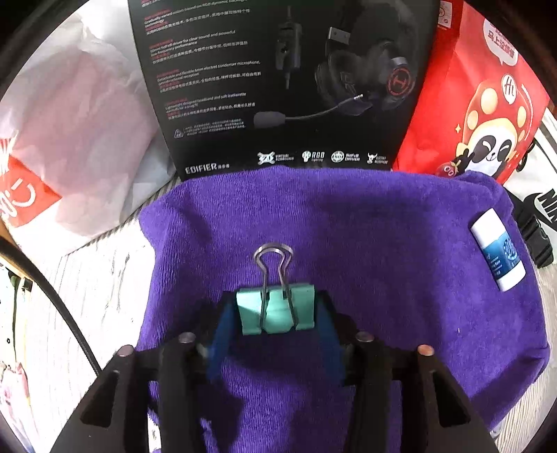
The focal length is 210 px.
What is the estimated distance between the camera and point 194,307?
110 mm

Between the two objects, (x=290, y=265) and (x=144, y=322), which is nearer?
(x=144, y=322)

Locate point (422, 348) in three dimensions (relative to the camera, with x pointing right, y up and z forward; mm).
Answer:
(58, -42, 61)

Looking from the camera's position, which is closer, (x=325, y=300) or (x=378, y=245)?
(x=325, y=300)

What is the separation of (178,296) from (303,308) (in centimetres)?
6.7

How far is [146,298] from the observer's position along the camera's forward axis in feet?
0.43

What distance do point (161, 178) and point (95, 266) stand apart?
0.10 m

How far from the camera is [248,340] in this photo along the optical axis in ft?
0.37

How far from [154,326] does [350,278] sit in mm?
118

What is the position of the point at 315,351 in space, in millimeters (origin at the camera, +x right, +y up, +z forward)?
(23, -63, 109)

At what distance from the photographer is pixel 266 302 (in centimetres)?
10.7

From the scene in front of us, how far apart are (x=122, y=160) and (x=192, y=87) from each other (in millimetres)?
75

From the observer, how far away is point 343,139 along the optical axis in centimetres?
15.6

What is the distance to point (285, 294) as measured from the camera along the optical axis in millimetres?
107

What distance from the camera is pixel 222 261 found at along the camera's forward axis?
134 mm

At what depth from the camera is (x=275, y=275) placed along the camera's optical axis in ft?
0.42
